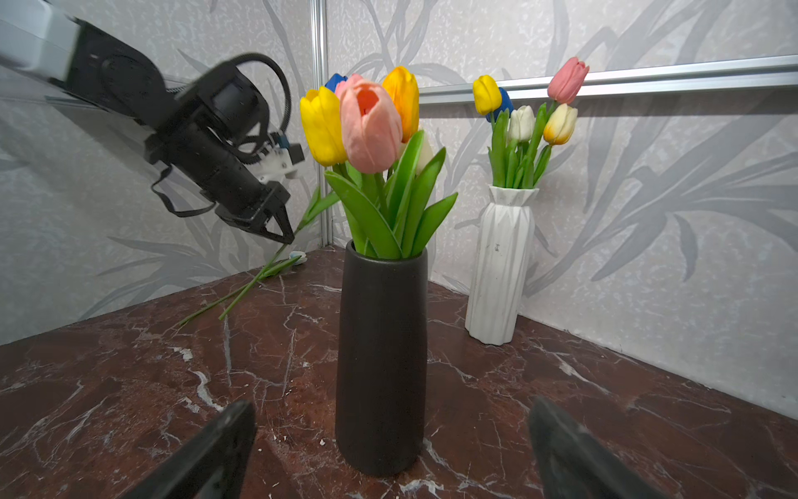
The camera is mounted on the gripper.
Checking alignment with the white vase at x=508, y=222: does the arm go left or right? -> right
Checking alignment with the yellow tulip at x=400, y=84: does the arm go left or right? -> right
How much up or down, in end-effector terms, separates the jaws' aim from the yellow tulip at x=400, y=84 (millimeters)? No need to be exact. -> up: 97 mm
How much lateral travel brings the tool tip in line with the black vase at x=380, y=387 (millimeters)? No need to be exact. -> left: 5 mm
